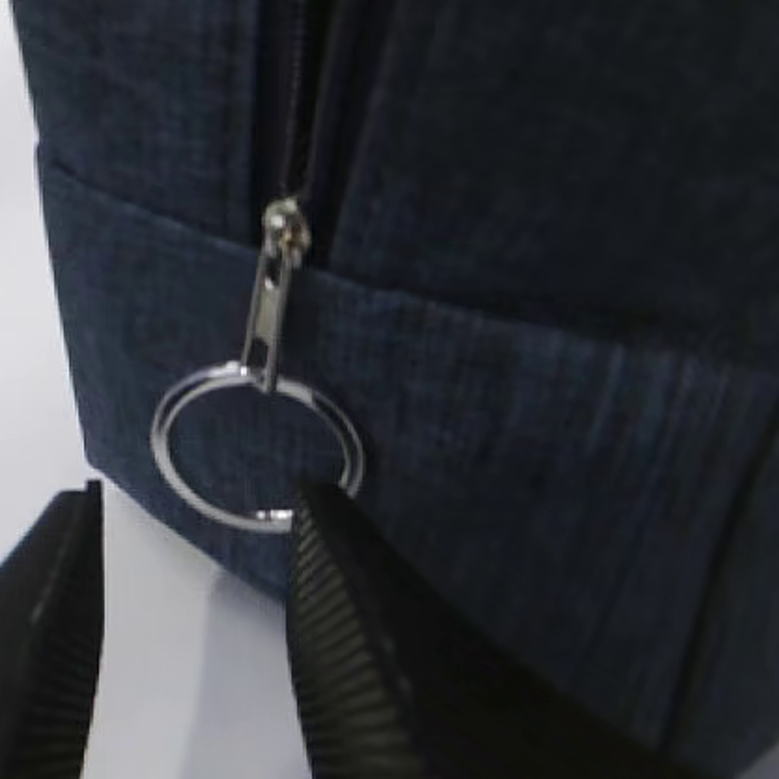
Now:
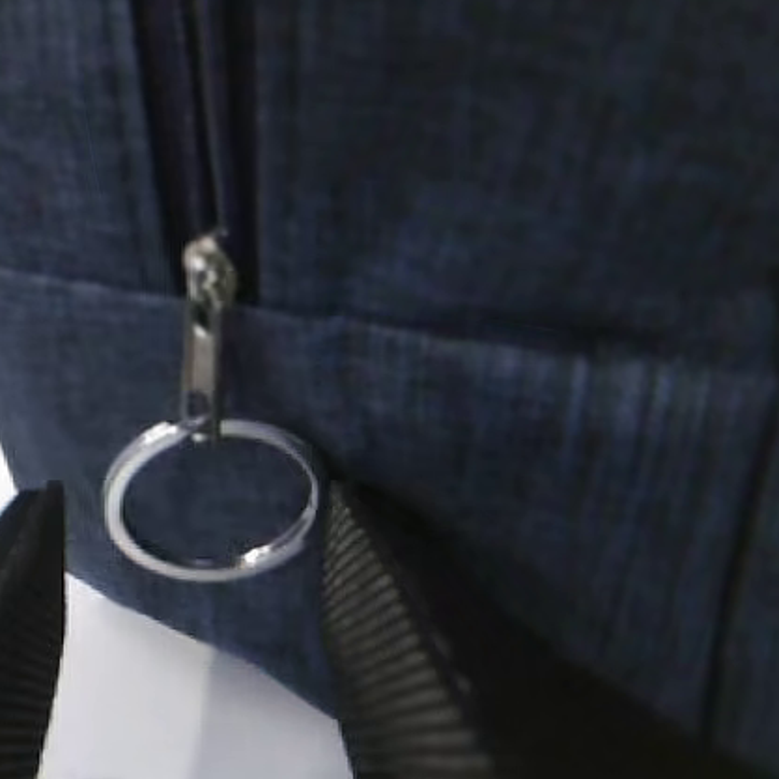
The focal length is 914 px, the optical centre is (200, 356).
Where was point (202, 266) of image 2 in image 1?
[281, 224]
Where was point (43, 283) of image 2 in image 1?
[132, 212]
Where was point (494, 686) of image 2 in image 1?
on the gripper
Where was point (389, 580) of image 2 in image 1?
on the gripper
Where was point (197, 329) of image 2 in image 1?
[266, 281]
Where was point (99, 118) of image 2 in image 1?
[216, 72]
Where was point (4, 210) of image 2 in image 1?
[106, 140]
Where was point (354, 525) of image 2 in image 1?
on the gripper
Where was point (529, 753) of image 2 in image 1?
on the gripper
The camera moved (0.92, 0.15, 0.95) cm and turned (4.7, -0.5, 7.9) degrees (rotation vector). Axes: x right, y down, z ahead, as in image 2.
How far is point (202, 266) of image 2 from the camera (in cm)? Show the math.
Match in image 1: (281, 224)
Lens distortion: small
Corrected for the turn = (281, 224) rotated by (-4.7, 0.5, -7.9) degrees = (275, 289)
Parallax in x = 275 - 202 = 73 px
Pixels from centre = 275 - 200 = 75 px
Depth = (focal length · move right - pixels from centre · move ahead) / parallax = (914 · 0.92 - 75 · 0.95) / 73 = (840.88 - 71.25) / 73 = 769.63 / 73 = 10.5 cm
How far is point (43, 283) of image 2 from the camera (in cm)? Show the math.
Match in image 1: (132, 212)
Lens distortion: small
Corrected for the turn = (132, 212) rotated by (-4.7, 0.5, -7.9) degrees = (127, 298)
Parallax in x = 127 - 43 = 84 px
Pixels from centre = 127 - 200 = -73 px
Depth = (focal length · move right - pixels from centre · move ahead) / parallax = (914 · 0.92 - (-73) · 0.95) / 84 = (840.88 - (-69.35)) / 84 = 910.23 / 84 = 10.8 cm
